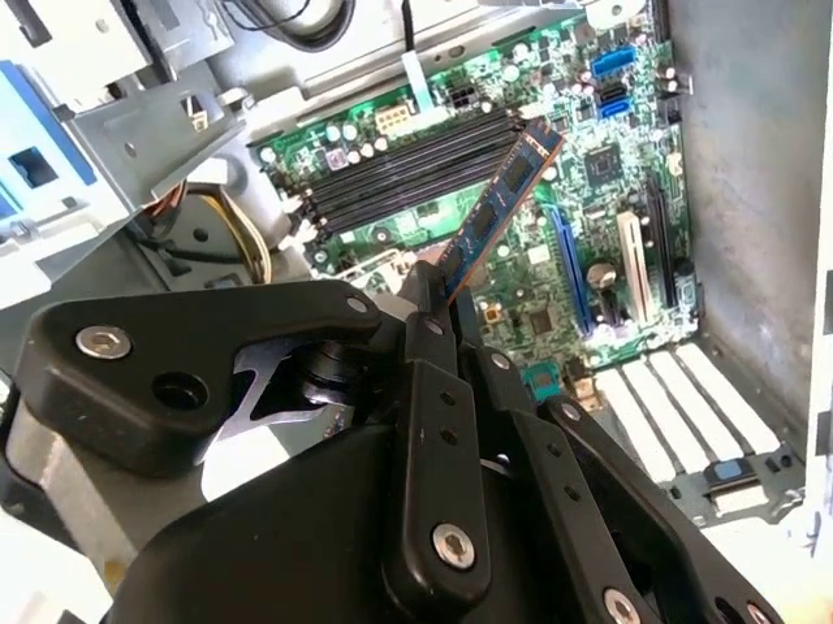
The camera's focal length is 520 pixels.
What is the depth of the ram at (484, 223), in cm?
13.9
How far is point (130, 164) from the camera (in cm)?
18.7
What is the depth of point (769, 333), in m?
0.297
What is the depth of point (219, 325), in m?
0.084
